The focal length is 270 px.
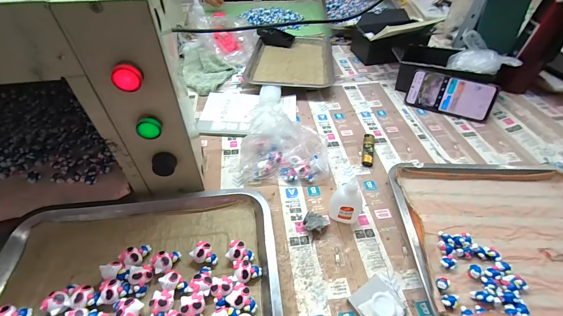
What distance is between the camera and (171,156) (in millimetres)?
376

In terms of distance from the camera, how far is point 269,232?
0.369 m

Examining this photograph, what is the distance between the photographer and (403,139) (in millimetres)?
535

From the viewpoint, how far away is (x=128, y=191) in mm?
412

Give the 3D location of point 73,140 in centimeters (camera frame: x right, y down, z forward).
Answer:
(-37.1, -3.2, 48.9)

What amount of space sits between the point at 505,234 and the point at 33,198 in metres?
0.694

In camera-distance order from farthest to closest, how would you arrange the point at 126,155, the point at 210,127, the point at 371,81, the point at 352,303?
1. the point at 371,81
2. the point at 210,127
3. the point at 126,155
4. the point at 352,303

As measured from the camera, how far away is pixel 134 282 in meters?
0.324

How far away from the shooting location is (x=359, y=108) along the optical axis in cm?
60.3

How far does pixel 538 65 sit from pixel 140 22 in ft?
2.324

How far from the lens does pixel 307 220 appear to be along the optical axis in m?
0.389

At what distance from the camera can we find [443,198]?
0.439 m

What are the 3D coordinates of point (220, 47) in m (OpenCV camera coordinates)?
(-0.161, -0.293, 0.731)

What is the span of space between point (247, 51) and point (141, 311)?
0.628 meters

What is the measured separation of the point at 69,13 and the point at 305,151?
0.339 metres

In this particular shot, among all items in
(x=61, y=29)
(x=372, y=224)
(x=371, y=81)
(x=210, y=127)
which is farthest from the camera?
(x=371, y=81)

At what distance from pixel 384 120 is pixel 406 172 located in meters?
0.156

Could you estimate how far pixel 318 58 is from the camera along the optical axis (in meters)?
0.736

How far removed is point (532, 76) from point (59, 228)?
879 mm

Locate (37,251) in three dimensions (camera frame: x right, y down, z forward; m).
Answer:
(-0.317, 0.122, 0.357)

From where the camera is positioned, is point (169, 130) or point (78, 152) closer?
point (169, 130)

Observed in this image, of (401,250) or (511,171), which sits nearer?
(401,250)

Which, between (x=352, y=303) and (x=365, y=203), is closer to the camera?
(x=352, y=303)
